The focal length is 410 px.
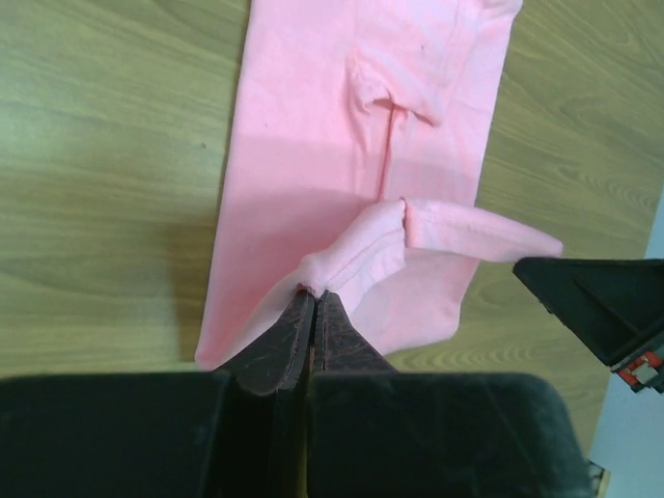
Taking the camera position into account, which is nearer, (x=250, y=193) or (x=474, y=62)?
(x=250, y=193)

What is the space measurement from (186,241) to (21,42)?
12.0cm

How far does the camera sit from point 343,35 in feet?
0.88

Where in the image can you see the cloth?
[358, 259]

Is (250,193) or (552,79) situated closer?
(250,193)

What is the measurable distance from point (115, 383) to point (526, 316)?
488 millimetres

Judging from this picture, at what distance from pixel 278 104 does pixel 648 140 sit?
0.54 metres

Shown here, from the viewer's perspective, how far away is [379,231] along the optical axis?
211 mm

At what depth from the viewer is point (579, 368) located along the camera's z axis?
555 millimetres

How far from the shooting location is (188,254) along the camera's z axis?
244mm

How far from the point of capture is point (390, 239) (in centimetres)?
22.1

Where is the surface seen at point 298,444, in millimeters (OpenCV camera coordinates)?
(-7, 35, 75)

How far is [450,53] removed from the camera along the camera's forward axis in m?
0.32

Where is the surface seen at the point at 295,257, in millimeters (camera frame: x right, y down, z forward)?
(-27, 2, 281)

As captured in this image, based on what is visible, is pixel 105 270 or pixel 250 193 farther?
pixel 250 193

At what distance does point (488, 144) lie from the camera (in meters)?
0.37

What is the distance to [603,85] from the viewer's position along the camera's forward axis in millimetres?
453

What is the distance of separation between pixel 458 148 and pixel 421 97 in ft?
0.20
